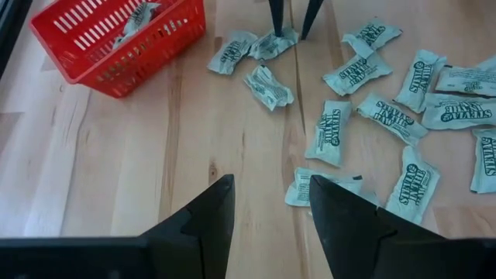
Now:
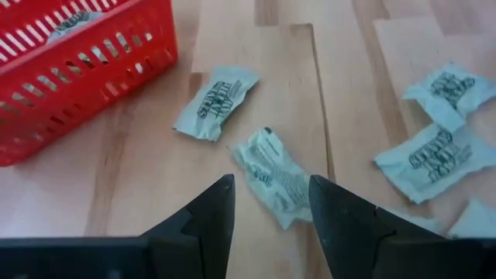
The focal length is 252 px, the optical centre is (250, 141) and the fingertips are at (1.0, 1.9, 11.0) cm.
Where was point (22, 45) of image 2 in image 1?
[107, 28]
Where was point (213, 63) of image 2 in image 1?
[228, 29]
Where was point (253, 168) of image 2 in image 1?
[255, 86]
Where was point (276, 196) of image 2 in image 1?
[268, 97]
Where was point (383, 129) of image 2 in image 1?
[330, 60]
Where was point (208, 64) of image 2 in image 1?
[225, 31]
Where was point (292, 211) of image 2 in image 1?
[275, 102]
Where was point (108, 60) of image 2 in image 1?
[166, 36]
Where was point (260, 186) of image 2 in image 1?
[259, 94]
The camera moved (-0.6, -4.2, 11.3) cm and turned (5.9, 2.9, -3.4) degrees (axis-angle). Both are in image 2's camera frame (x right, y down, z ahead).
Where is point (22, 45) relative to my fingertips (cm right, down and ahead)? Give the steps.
In image 1: (107, 28)
Lens distortion: small
With the camera's turn undone = (107, 28) rotated by (-5.9, -2.9, 3.4) degrees = (102, 47)
Parallax in x = 102 - 22 = 80 px
Pixels from centre = 102 - 250 = -148 px
Depth = (focal length * move right - pixels from centre * move ahead) / parallax = (252 * (-0.6) - (-148) * 11.3) / 80 = (-151.2 - (-1672.4)) / 80 = 1521.2 / 80 = 19.0 cm
Right of the camera ~ -17.4 cm
Down from the camera ~ -7.4 cm
Offset = (right, down, depth) - fingertips = (-17.4, -7.4, 19.0) - (1.0, 1.9, 11.0) = (-18.4, -9.3, 8.0) cm
Would closing now pinch that exact spot? no
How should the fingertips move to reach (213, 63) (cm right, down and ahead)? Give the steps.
In image 1: (228, 29)
Lens distortion: small
With the camera's turn undone = (228, 29) rotated by (-5.9, -2.9, 3.4) degrees = (222, 57)
Parallax in x = 222 - 213 = 9 px, too small to triangulate
Depth ~ 17.5 cm
Right of the camera = (x - centre x) * depth / focal length = (213 - 250) * 17.5 / 252 = -2.6 cm
Down from the camera = (y - centre y) * depth / focal length = (63 - 141) * 17.5 / 252 = -5.4 cm
Offset = (right, down, depth) - fingertips = (-2.6, -5.4, 17.5) - (1.0, 1.9, 11.0) = (-3.6, -7.3, 6.5) cm
Would closing now pinch that exact spot? no
